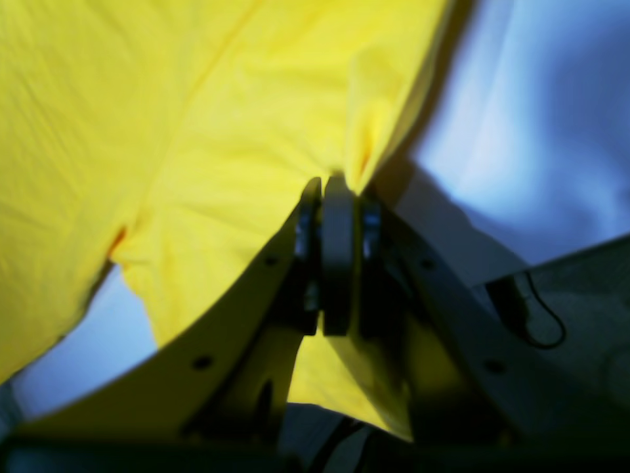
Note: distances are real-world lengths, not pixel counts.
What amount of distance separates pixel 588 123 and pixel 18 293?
0.446 m

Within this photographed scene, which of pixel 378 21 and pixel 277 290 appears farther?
pixel 378 21

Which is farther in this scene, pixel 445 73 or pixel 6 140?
pixel 6 140

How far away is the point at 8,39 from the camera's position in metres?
0.243

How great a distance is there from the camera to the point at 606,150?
94 mm

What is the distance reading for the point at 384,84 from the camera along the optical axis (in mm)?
108

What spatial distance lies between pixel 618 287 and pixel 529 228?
75.2 centimetres

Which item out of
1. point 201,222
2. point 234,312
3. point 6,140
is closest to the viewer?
point 234,312

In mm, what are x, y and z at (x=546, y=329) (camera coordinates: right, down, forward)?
(499, 200, 731)

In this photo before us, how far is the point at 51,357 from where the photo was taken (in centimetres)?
38.9

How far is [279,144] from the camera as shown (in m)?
0.139

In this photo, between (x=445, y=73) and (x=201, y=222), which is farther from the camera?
(x=201, y=222)

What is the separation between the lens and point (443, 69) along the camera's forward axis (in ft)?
0.356

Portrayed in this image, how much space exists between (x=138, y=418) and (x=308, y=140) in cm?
10.3

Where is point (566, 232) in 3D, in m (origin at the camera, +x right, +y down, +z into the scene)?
(0.078, -0.001, 0.105)

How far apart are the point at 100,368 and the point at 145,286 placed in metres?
0.161

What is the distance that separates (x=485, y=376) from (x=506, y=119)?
0.275 ft

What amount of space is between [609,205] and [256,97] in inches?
4.86

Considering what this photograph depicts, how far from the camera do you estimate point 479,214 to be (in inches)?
4.65

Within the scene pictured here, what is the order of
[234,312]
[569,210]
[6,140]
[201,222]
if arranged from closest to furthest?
1. [234,312]
2. [569,210]
3. [201,222]
4. [6,140]

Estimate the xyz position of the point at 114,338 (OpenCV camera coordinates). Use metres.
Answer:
(-0.156, 0.080, 0.296)

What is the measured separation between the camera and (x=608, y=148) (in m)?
0.093

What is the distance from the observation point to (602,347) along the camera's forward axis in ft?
2.246
